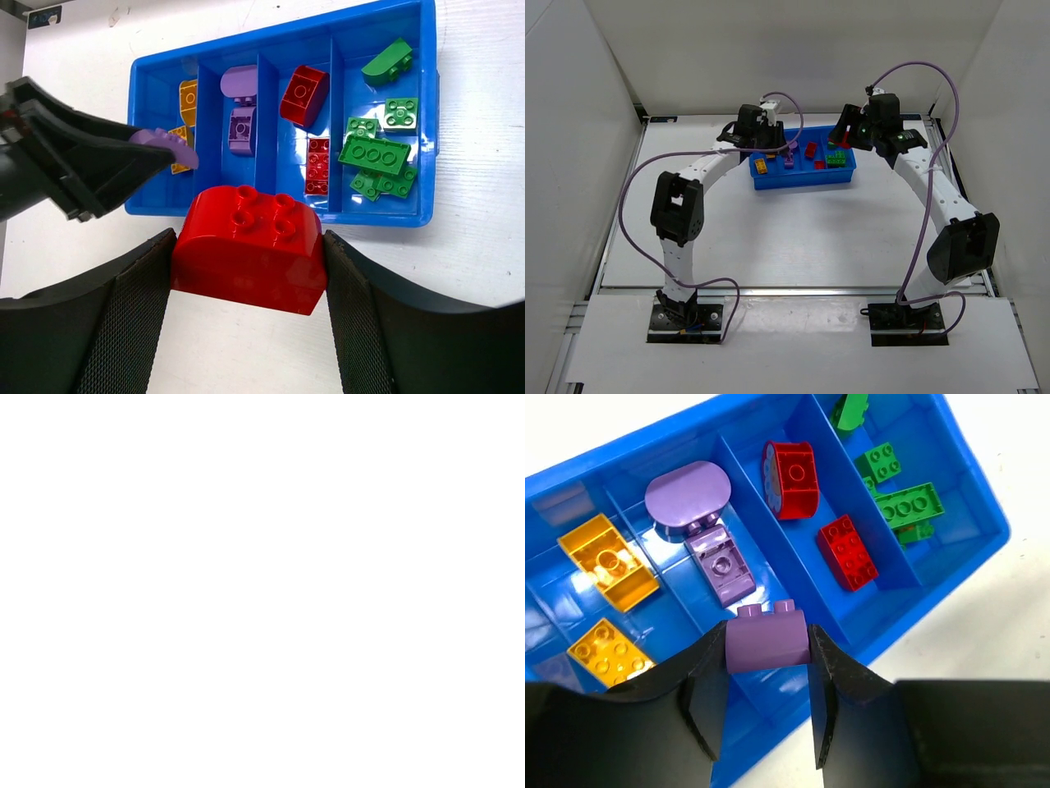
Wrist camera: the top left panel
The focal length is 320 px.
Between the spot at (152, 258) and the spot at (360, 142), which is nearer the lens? The spot at (152, 258).
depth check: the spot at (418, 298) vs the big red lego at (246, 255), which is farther The big red lego at (246, 255).
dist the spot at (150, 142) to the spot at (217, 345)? 290 millimeters.
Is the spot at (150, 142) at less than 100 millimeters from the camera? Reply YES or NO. NO.
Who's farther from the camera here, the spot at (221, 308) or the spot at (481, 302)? The spot at (221, 308).
